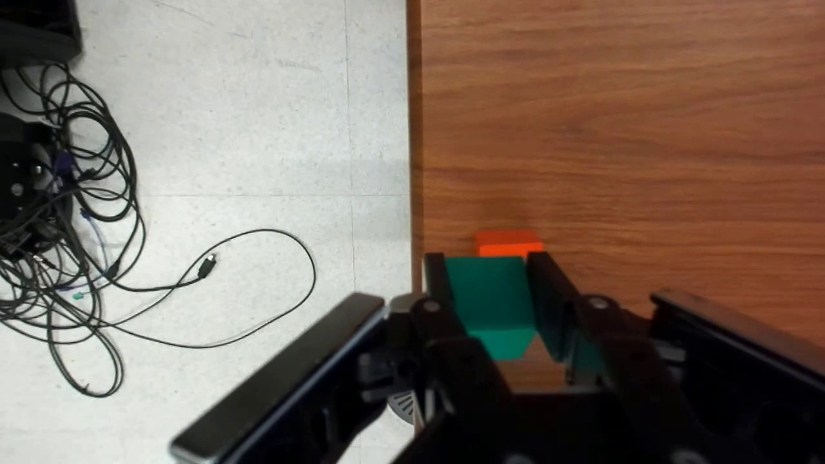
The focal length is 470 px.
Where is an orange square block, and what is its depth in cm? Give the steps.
Pixel: (497, 242)
Endpoints: (476, 245), (542, 244)
Size in the image = √((542 - 476)² + (245 - 244)²) = 66 px
Real size ≈ 3.2 cm
Depth = focal length × real size / size in the image = 470 × 3.2 / 66 = 22.8 cm
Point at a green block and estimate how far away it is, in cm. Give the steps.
Pixel: (488, 279)
Endpoints: (484, 257), (503, 359)
Size in the image = √((503 - 484)² + (359 - 257)²) = 104 px
Real size ≈ 3.7 cm
Depth = focal length × real size / size in the image = 470 × 3.7 / 104 = 16.7 cm
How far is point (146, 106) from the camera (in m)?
1.031
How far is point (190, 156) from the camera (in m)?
1.045
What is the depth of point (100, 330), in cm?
114.4
